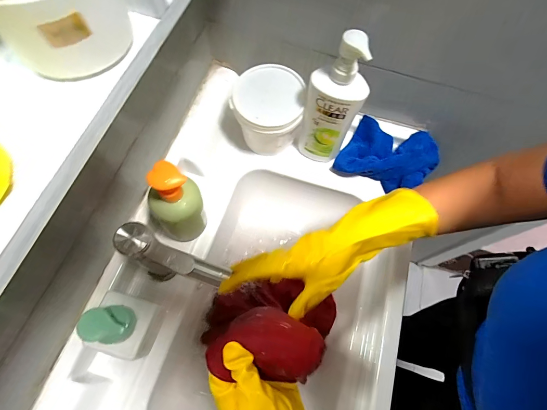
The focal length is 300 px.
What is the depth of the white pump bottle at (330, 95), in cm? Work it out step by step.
Endpoints: (366, 33), (301, 154)
True span ~ 22.2 cm
Apparent span = sqrt((366 - 301)**2 + (154 - 33)**2) = 137 px
Distance from the camera = focal length * true span / apparent span = 300 * 22.2 / 137 = 48.6 cm
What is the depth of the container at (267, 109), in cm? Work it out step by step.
Endpoints: (267, 64), (267, 155)
True span ~ 16.6 cm
Apparent span = 155 - 64 = 91 px
Distance from the camera = focal length * true span / apparent span = 300 * 16.6 / 91 = 54.7 cm
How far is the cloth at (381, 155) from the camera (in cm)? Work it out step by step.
Endpoints: (349, 140), (431, 172)
True span ~ 17.1 cm
Apparent span = sqrt((431 - 349)**2 + (172 - 140)**2) = 88 px
Distance from the camera = focal length * true span / apparent span = 300 * 17.1 / 88 = 58.3 cm
